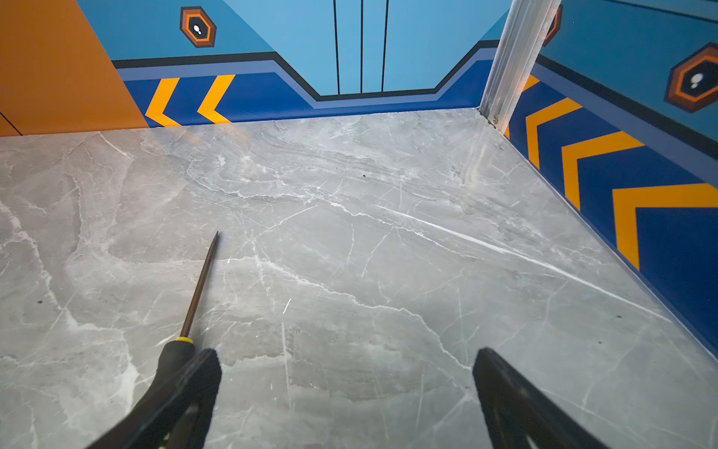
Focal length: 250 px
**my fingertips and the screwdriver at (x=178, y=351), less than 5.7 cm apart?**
no

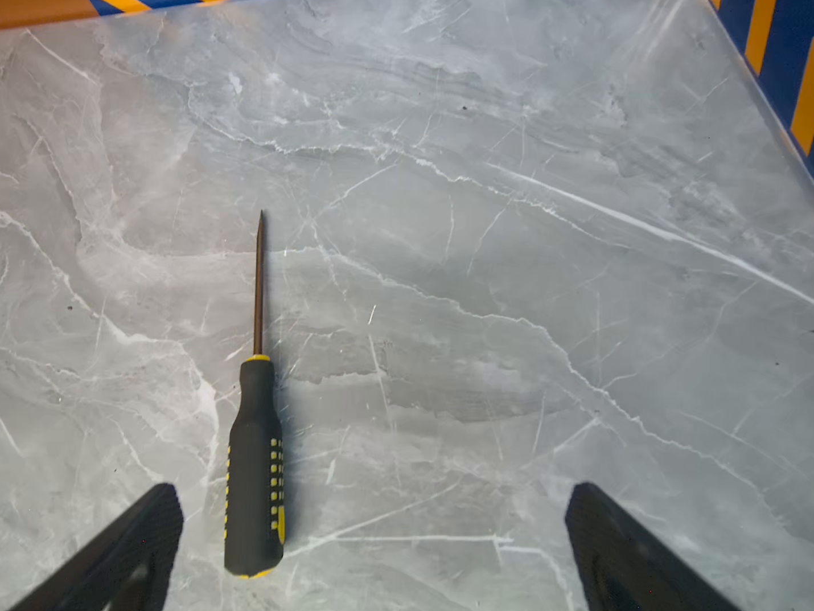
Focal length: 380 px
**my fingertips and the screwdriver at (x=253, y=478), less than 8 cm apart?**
no

